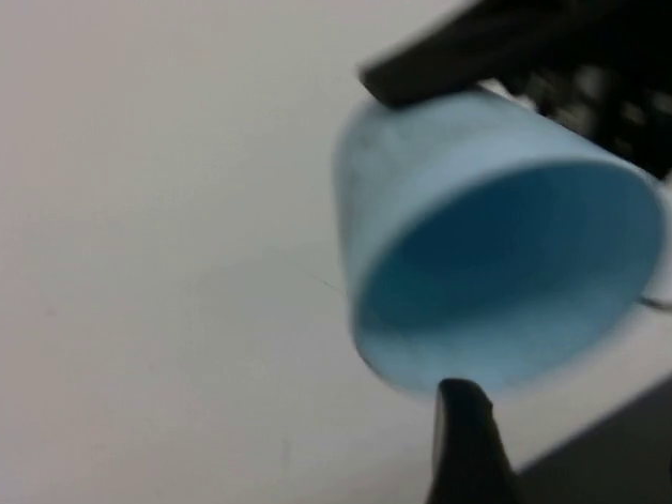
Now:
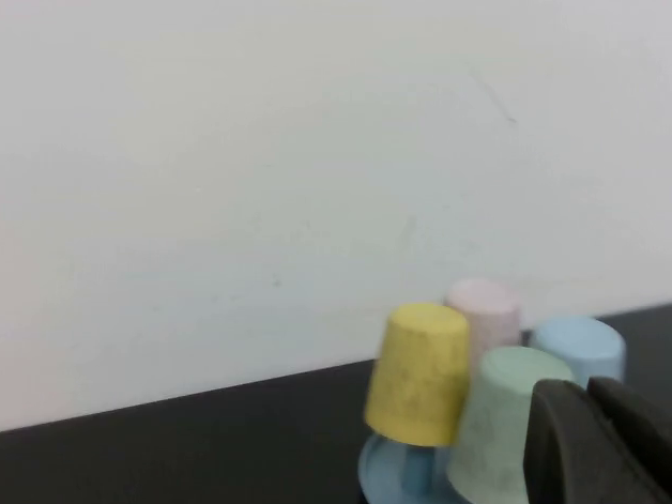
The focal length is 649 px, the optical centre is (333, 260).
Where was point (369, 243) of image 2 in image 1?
[244, 486]
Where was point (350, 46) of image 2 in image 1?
[166, 286]
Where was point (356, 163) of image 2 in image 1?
[206, 404]
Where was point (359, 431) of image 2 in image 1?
out of view
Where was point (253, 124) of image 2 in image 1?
[67, 402]
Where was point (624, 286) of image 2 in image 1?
[529, 434]
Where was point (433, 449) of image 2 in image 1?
out of view
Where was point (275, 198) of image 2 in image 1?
[115, 475]
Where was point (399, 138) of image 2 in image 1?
[249, 362]
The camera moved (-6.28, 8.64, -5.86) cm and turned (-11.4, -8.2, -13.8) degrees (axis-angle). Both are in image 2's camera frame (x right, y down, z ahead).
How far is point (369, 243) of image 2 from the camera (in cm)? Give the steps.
Same point in image 1: (244, 486)
Lens distortion: small
Without the rotation = (244, 486) rotated by (11.4, 8.2, 13.8) degrees = (305, 333)
Parallax in y = 333 - 243 = 90 px
Pixels from centre = 333 - 260 = 73 px
Depth = (focal length × move down - pixels from centre × move ahead) / parallax = (649 × 8.64 - 73 × (-5.86)) / 90 = (5607.36 - (-427.78)) / 90 = 6035.14 / 90 = 67.1 cm
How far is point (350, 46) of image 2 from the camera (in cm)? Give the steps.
Same point in image 1: (166, 286)
Lens distortion: small
Without the rotation = (166, 286) rotated by (11.4, 8.2, 13.8) degrees = (274, 129)
Parallax in y = 129 - 46 = 83 px
Pixels from centre = 129 - 260 = -131 px
Depth = (focal length × move down - pixels from centre × move ahead) / parallax = (649 × 8.64 - (-131) × (-5.86)) / 83 = (5607.36 - 767.66) / 83 = 4839.7 / 83 = 58.3 cm
